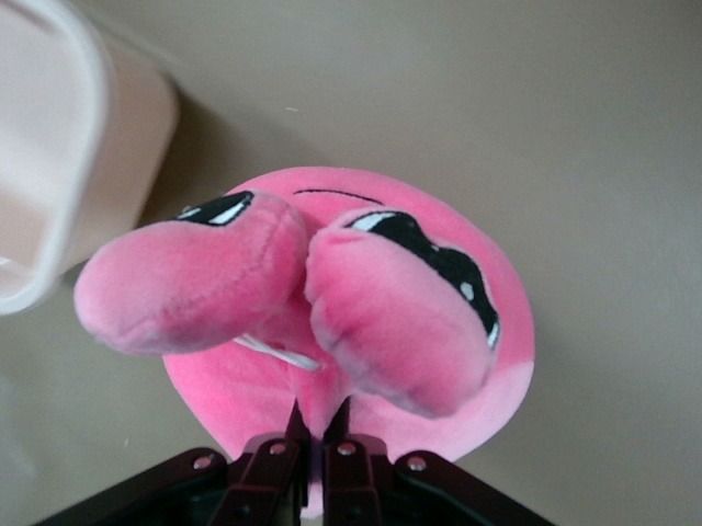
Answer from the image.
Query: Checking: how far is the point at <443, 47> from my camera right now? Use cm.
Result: 35.9
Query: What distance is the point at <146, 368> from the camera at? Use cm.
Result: 49.1
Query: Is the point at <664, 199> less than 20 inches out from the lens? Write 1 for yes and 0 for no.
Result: 1
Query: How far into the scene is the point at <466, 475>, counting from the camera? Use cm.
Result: 10.4
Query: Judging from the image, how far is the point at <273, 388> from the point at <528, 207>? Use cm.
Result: 31.5
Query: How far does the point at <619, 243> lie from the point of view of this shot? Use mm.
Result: 385
